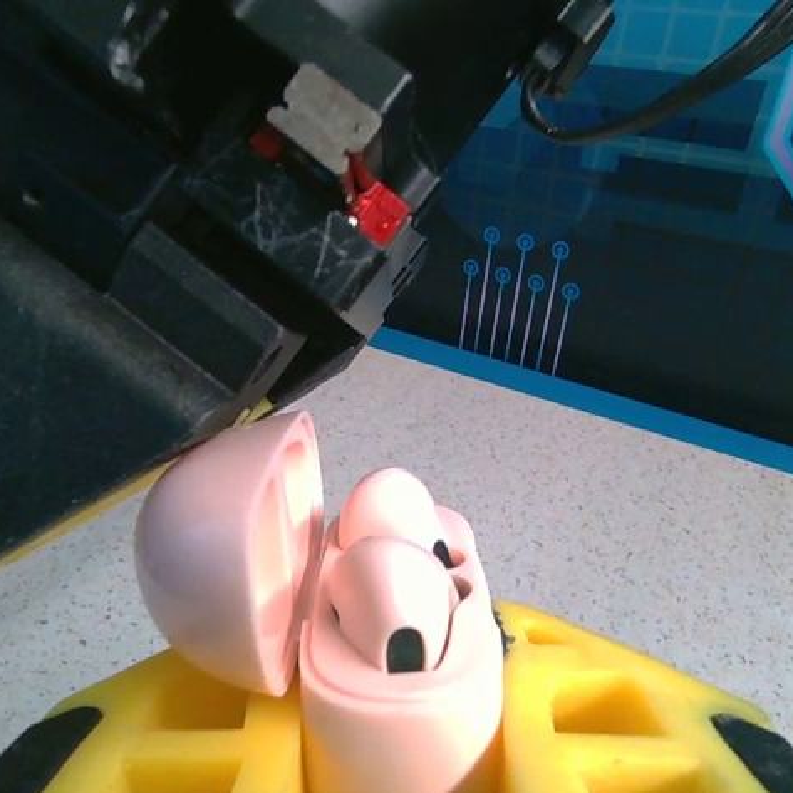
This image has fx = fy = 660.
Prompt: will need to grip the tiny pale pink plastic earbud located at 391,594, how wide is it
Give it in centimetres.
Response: I'd put it at 1.2 centimeters.

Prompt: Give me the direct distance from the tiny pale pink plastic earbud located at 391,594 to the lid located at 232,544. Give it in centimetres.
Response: roughly 1.5 centimeters

